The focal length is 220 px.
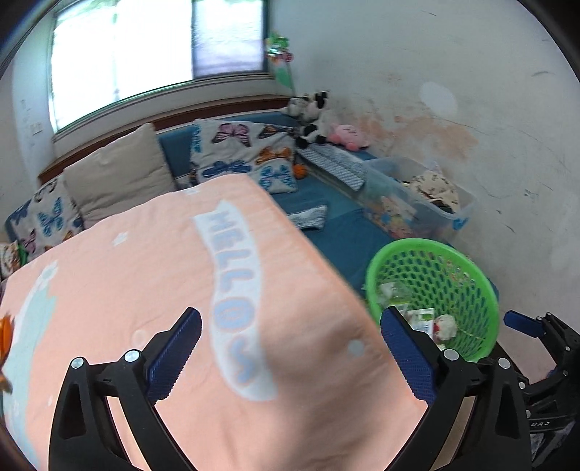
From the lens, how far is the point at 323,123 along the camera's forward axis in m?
1.13

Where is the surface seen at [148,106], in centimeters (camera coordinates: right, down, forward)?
(-112.8, -111.8, 125.5)

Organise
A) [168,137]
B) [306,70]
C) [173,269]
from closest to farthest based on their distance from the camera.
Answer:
[173,269] < [168,137] < [306,70]

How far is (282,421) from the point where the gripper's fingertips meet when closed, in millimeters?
154

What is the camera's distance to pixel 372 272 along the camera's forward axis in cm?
33.1

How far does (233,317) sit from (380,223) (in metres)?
0.78

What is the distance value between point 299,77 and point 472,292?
66.98 inches

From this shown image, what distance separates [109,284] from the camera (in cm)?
29.9

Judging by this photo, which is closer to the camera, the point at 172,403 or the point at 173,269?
the point at 172,403

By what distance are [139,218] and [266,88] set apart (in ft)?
6.08

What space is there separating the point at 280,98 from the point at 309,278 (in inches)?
62.52

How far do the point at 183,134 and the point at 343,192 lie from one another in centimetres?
92.1

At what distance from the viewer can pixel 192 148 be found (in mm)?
1032

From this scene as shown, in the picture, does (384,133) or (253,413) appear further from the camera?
(384,133)

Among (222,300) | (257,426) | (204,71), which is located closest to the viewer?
(257,426)

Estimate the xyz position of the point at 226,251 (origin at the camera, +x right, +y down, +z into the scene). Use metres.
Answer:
(-0.106, 0.008, 0.368)

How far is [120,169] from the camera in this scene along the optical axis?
32.39 inches

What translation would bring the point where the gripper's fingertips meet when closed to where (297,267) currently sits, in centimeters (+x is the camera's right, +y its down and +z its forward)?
(1.3, -0.2, 20.8)

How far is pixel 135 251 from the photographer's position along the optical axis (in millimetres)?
362

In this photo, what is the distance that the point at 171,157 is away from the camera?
1023 mm

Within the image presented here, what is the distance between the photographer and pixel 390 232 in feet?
2.75

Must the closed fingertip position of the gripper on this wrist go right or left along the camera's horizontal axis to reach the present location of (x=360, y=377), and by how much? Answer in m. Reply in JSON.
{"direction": "right", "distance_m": 0.082}

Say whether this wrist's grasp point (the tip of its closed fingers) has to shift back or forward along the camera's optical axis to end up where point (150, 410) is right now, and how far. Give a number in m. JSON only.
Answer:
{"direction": "back", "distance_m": 0.091}

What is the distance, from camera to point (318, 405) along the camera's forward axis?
192 mm

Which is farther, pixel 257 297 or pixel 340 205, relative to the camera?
pixel 340 205

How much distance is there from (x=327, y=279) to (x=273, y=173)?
91.3 centimetres

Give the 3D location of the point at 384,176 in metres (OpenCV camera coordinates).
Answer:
(0.344, -0.253, 0.730)
